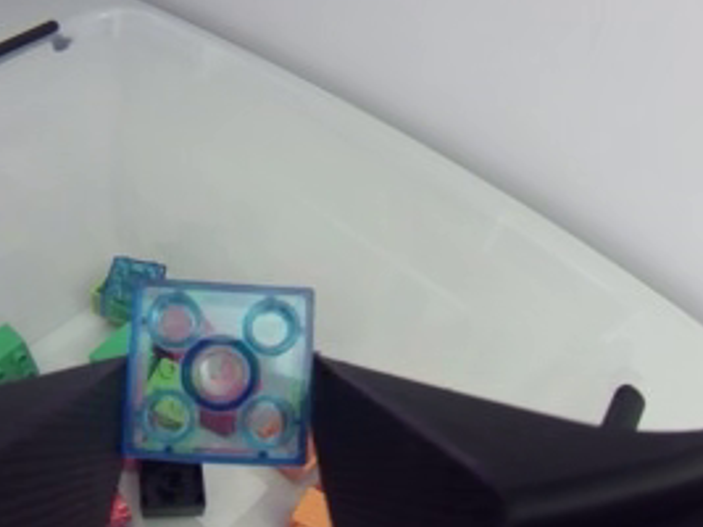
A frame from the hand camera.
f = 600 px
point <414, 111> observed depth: 53.6 centimeters
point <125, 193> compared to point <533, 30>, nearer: point <125, 193>
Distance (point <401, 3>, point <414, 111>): 10.1 centimeters
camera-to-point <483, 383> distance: 24.2 centimeters
